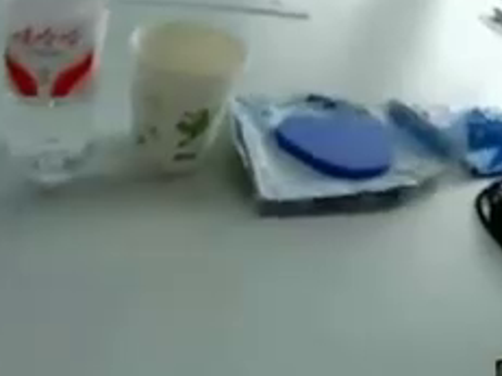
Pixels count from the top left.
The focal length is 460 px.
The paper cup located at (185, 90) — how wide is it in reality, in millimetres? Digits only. 57
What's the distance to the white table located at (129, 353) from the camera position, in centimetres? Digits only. 20.3
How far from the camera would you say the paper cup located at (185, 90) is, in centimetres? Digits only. 25.0
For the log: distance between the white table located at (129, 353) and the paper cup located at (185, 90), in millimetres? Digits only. 140
